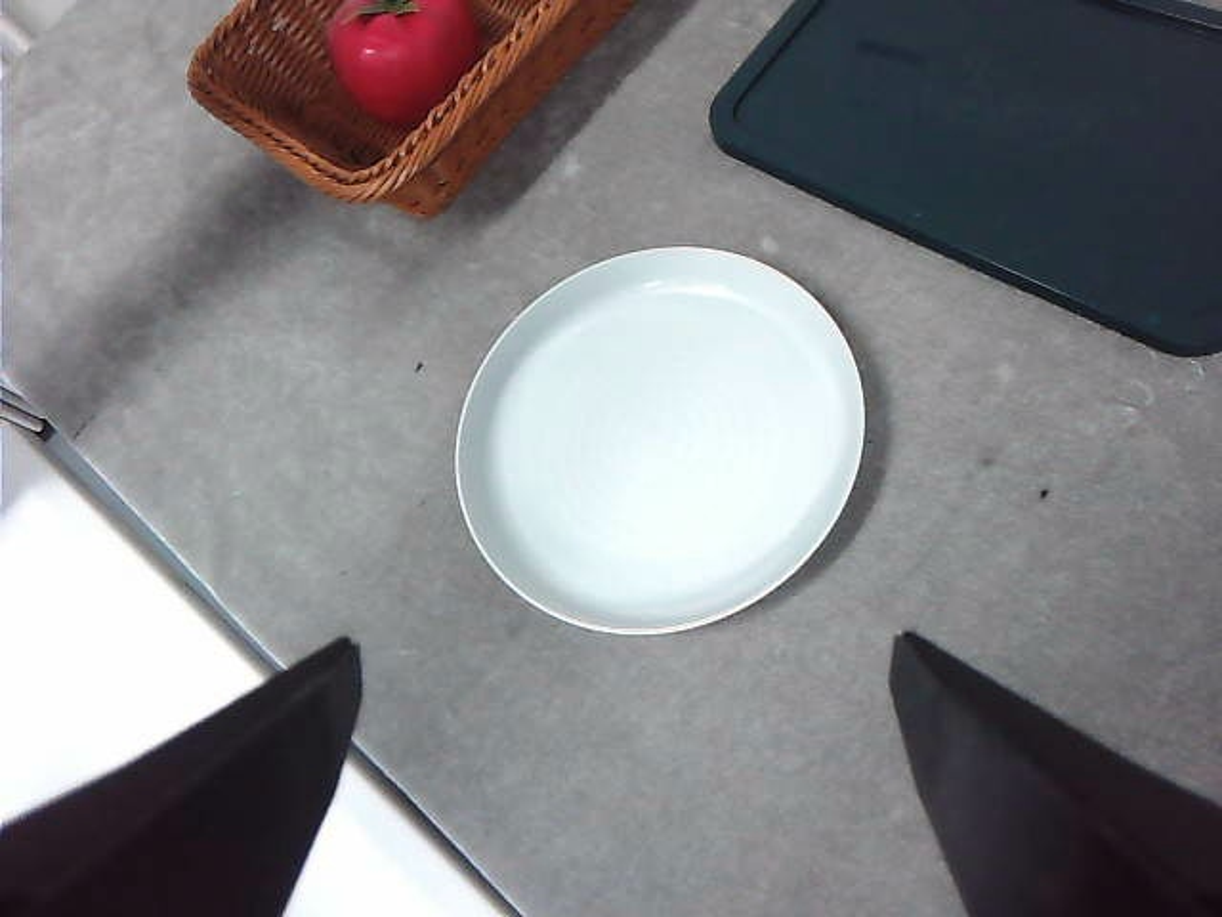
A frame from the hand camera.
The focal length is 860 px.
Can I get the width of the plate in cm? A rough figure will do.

19

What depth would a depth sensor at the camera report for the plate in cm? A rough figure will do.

39

